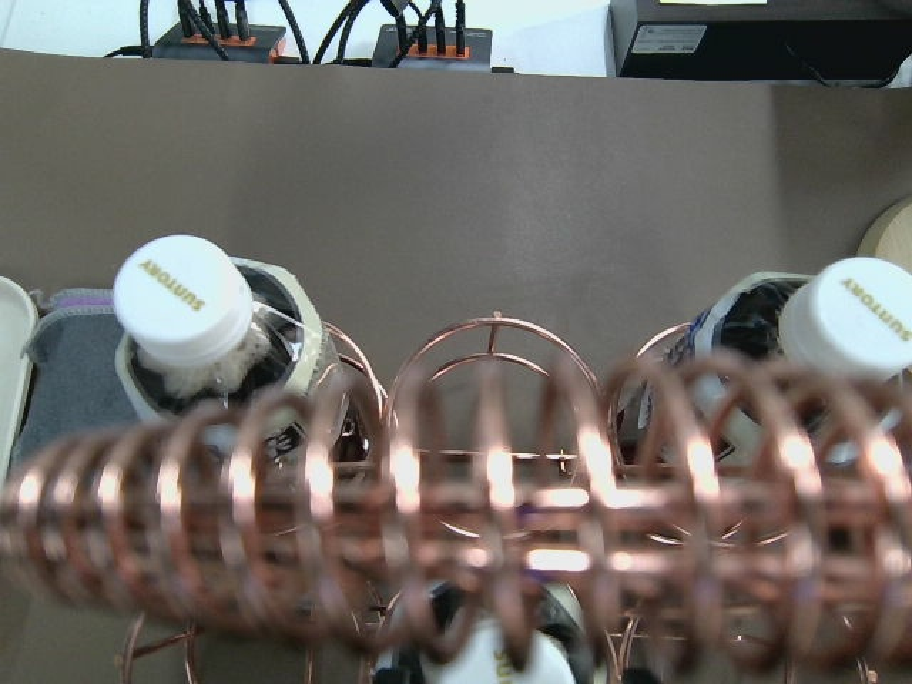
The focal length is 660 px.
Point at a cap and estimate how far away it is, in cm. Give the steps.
Location: (181, 295)
Endpoints: (144, 246), (221, 356)
Span in the image = √((221 − 144)² + (356 − 246)²) = 134 px
True span ≈ 3.4 cm
Distance = focal length × true span / span in the image = 660 × 3.4 / 134 = 16.7 cm
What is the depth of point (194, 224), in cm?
40.0
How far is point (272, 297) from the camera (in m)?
0.20
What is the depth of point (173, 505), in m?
0.15
